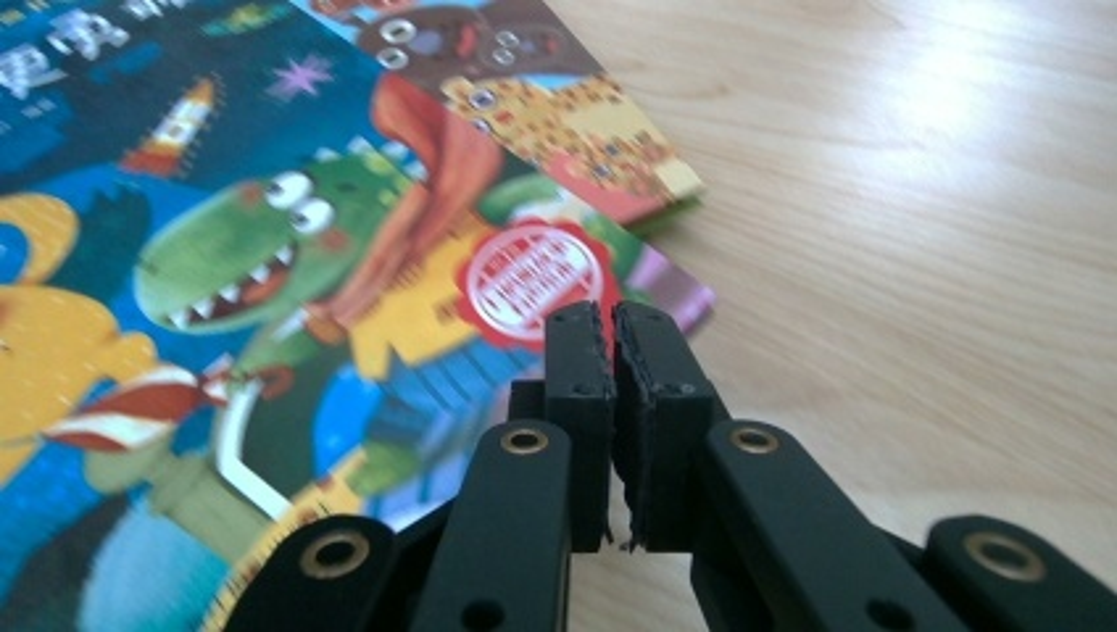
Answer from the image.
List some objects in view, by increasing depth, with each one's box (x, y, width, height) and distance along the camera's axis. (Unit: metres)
colorful children's book: [0, 0, 711, 632], 0.140 m
colorful children's book: [292, 0, 409, 224], 0.189 m

